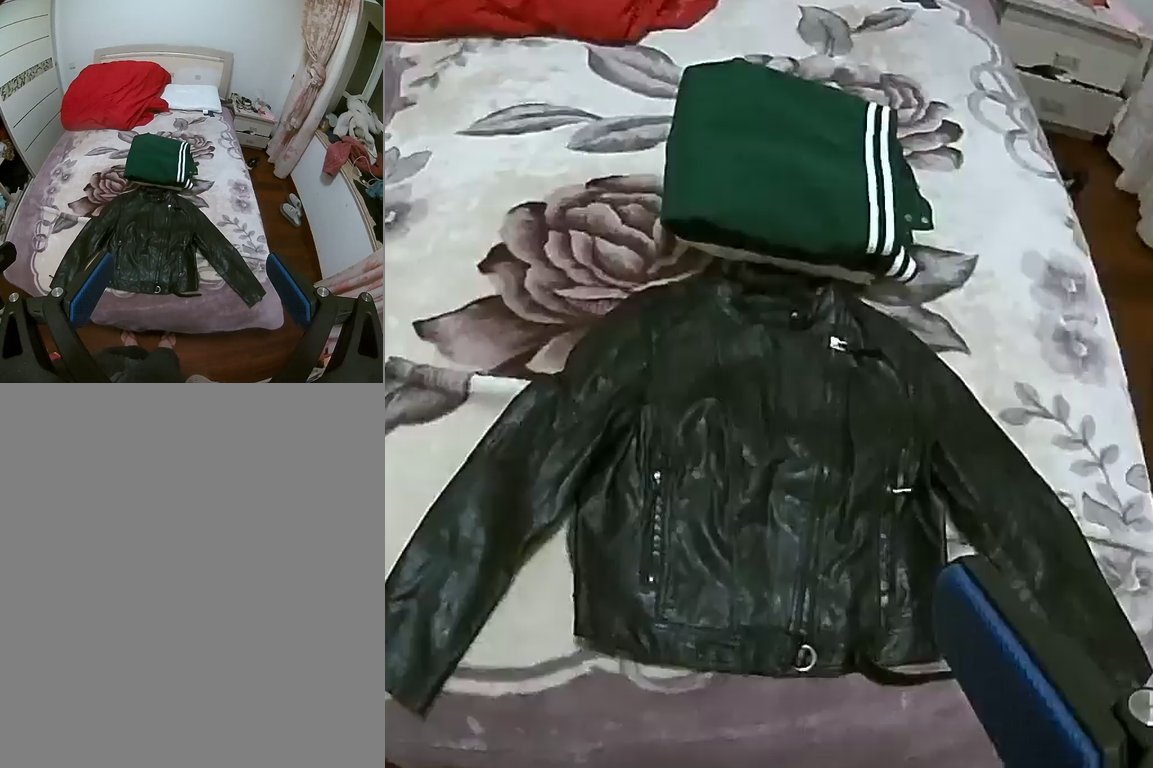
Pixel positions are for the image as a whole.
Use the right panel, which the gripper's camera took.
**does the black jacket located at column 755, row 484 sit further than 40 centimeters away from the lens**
yes

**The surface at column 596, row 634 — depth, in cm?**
72.2 centimeters

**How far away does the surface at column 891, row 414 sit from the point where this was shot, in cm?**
87.4 centimeters

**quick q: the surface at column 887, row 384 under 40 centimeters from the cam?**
no

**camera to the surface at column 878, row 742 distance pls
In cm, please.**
74.1 centimeters

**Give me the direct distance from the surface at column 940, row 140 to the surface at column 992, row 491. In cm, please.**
71.1 centimeters

